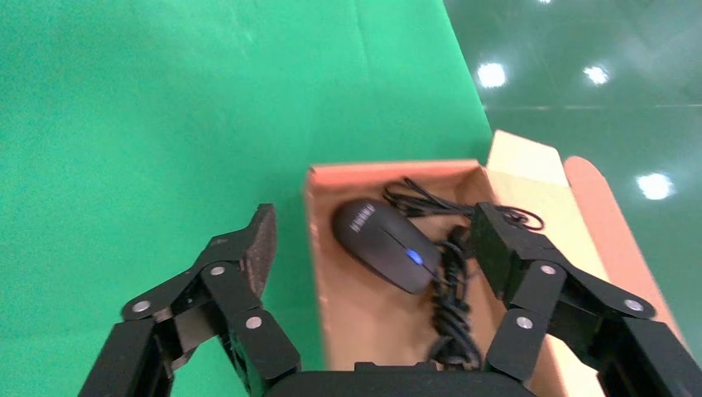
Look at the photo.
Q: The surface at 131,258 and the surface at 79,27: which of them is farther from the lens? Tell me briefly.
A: The surface at 79,27, by depth.
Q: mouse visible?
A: Yes.
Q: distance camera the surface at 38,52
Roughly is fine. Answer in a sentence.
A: It's about 34 centimeters away.
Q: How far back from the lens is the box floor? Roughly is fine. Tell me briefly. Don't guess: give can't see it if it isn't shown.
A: Maybe 32 centimeters.
